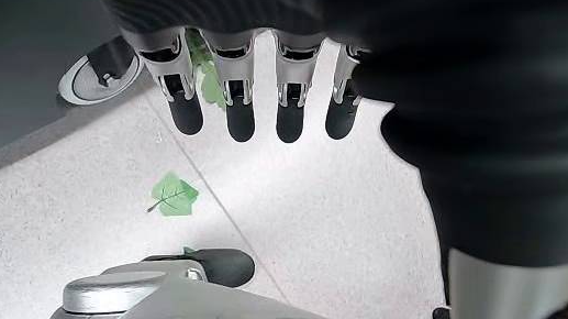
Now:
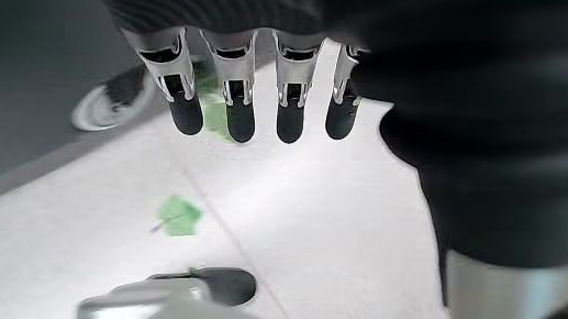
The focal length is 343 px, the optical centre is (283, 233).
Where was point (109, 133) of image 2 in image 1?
[99, 108]
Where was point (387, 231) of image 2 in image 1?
[392, 211]
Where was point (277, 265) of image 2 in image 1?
[276, 246]
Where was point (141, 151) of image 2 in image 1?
[133, 126]
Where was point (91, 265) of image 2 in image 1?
[85, 246]
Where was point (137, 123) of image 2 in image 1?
[129, 97]
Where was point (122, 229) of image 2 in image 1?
[116, 209]
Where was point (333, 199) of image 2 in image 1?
[336, 177]
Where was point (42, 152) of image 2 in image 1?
[27, 129]
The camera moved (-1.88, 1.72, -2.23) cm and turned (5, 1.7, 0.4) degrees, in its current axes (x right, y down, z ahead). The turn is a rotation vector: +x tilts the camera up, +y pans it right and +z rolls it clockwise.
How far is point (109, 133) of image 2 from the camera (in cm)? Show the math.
Same point in image 1: (99, 108)
Lens distortion: small
With the camera's turn undone = (99, 108) rotated by (-5, -1.7, -0.4) degrees = (90, 141)
Parallax in x = 90 - 109 = -19 px
Pixels from centre = 90 - 283 = -193 px
Depth = (focal length × move right - pixels from centre × move ahead) / parallax = (343 × (-1.88) - (-193) × (-2.23)) / (-19) = (-644.84 - 430.39) / (-19) = -1075.23 / (-19) = 56.6 cm
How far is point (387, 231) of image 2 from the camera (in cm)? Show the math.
Same point in image 1: (392, 211)
Lens distortion: small
With the camera's turn undone = (392, 211) rotated by (-5, -1.7, -0.4) degrees = (381, 240)
Parallax in y = 240 - 231 = 9 px, too small to triangulate
Estimated depth ≈ 70.5 cm
